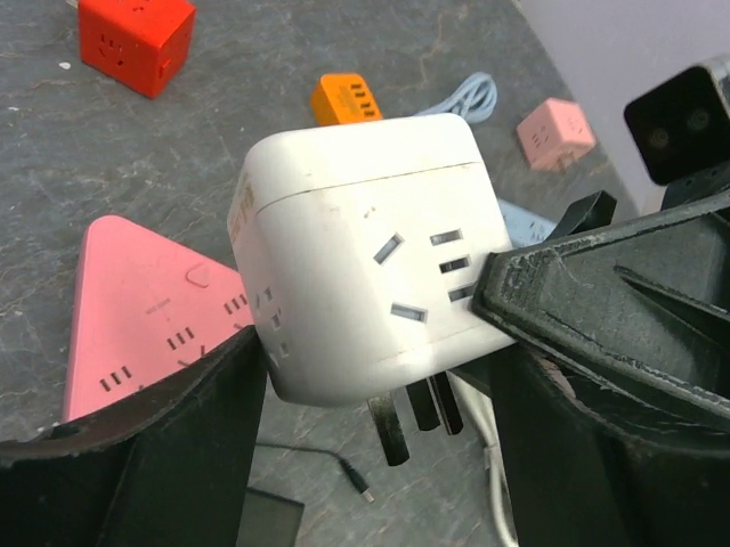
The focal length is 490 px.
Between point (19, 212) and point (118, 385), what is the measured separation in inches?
5.56

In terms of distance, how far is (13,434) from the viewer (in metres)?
0.281

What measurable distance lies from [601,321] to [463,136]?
53 millimetres

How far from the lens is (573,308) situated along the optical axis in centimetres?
10.7

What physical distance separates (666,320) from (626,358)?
0.018 meters

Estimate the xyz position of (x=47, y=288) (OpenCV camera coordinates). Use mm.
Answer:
(-201, 10, 317)

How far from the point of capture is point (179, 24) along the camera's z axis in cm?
36.8

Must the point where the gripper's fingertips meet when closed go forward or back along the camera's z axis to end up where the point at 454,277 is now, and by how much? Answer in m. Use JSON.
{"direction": "back", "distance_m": 0.044}

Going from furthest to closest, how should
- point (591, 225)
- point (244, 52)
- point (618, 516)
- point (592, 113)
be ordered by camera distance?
point (592, 113) → point (244, 52) → point (591, 225) → point (618, 516)

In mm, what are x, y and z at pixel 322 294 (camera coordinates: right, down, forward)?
(-8, 4, 100)

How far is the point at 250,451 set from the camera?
127 mm

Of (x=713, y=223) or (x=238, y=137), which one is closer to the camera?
(x=713, y=223)

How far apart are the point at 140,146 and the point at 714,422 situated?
0.396m

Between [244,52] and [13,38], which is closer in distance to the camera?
[13,38]

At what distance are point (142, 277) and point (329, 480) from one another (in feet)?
0.609

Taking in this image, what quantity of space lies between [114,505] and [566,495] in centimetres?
7.1

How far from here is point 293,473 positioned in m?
0.338

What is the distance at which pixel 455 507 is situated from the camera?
0.379 meters

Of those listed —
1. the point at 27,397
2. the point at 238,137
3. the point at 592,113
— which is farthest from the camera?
the point at 592,113

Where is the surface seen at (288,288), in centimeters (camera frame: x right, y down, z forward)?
(-1.6, 0.3, 10.2)

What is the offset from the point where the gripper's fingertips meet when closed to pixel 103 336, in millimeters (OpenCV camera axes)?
(-152, 17, 135)

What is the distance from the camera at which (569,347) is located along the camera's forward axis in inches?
4.11

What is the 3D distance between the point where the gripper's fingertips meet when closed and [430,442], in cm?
27.3

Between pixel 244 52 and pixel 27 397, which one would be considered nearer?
pixel 27 397

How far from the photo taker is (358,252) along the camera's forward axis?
100 millimetres

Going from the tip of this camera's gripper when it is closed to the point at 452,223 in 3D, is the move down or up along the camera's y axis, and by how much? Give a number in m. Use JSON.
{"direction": "up", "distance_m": 0.030}

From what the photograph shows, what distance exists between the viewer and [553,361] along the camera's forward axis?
0.354 ft
